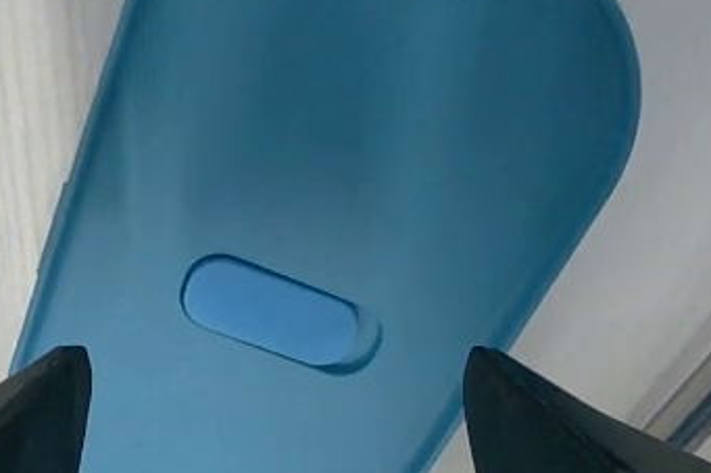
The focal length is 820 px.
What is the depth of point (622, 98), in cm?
15.4
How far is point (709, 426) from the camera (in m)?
0.232
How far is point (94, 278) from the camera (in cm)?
18.3
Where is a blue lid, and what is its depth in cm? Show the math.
Location: (355, 142)
Edge pixels: (75, 162), (530, 314)
Apparent span = sqrt((530 - 75)^2 + (314 - 162)^2) = 480 px
Real span: about 10.2 cm
Depth = focal length * real span / apparent span = 820 * 10.2 / 480 = 17.4 cm
